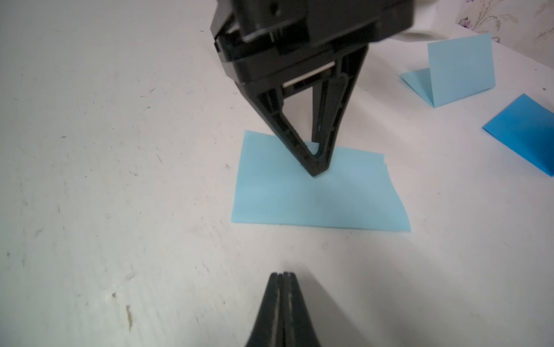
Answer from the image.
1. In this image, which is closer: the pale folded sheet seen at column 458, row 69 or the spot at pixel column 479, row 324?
the spot at pixel column 479, row 324
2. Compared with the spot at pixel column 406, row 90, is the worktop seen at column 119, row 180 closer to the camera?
yes
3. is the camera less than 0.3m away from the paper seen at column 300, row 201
yes
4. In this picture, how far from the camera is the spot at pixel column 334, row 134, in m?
~0.13m
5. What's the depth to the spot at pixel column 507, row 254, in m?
~0.13m
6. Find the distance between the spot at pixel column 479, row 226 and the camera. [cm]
~14cm
